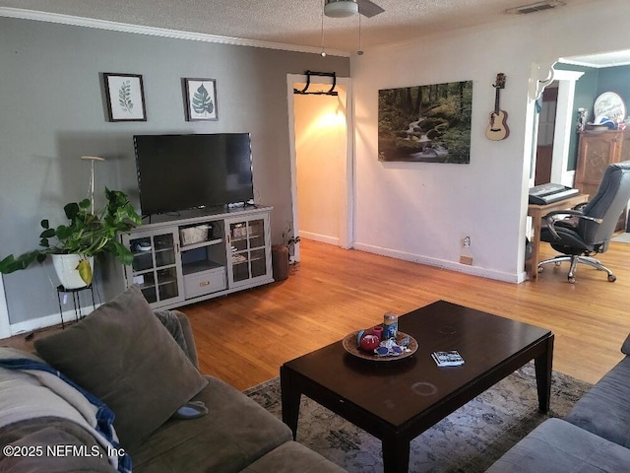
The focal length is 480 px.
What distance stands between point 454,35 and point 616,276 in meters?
2.68

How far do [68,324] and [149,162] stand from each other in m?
1.42

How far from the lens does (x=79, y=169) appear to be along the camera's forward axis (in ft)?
12.1

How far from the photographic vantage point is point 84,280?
3416 millimetres

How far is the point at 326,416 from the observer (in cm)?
242

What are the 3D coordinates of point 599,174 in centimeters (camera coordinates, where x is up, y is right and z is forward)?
(79, 364, 616)

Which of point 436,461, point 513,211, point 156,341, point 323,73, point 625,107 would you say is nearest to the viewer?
point 156,341

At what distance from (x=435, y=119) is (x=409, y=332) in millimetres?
2960

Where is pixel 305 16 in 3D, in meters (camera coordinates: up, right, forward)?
(1.66, -0.07, 3.65)

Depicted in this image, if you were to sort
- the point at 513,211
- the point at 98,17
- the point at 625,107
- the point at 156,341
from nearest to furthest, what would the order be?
the point at 156,341 < the point at 98,17 < the point at 513,211 < the point at 625,107

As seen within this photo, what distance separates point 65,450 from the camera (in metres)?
0.99

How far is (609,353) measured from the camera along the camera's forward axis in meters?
2.98

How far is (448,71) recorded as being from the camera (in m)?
4.57

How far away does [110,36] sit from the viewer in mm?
3734

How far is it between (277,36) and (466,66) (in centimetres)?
175

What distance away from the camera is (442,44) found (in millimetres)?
4570

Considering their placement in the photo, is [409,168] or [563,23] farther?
[409,168]

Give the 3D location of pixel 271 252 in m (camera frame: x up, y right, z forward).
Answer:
(-0.16, -0.42, 4.62)

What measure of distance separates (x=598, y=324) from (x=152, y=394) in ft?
10.2

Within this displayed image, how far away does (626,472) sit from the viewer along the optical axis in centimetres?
141

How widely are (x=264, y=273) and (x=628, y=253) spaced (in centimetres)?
394

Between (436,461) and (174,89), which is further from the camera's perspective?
(174,89)
